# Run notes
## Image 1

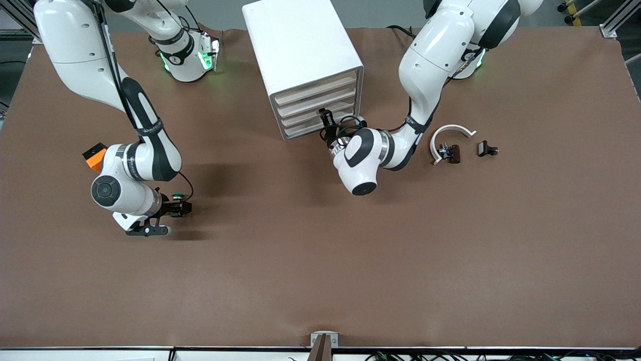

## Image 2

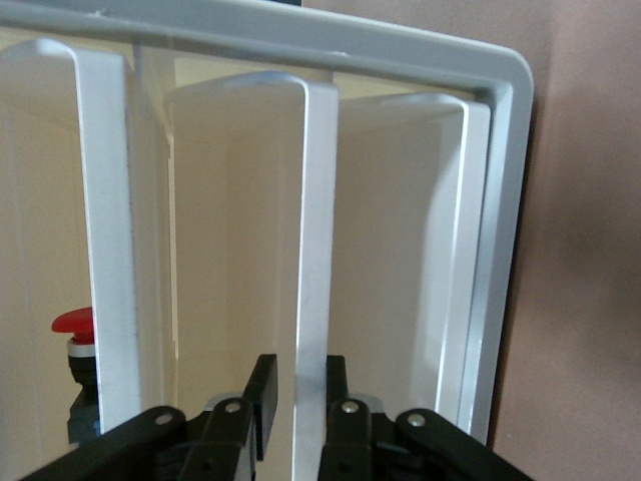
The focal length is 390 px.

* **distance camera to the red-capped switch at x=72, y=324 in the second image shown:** 16.3 centimeters.
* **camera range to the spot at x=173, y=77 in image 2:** 14.2 centimeters.
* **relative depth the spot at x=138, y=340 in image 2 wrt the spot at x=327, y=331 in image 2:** -2.5 centimeters.
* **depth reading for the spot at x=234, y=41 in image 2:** 11.4 centimeters.
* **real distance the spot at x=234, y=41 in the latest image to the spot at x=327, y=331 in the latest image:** 10.1 centimeters.
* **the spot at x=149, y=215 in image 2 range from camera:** 14.2 centimeters.
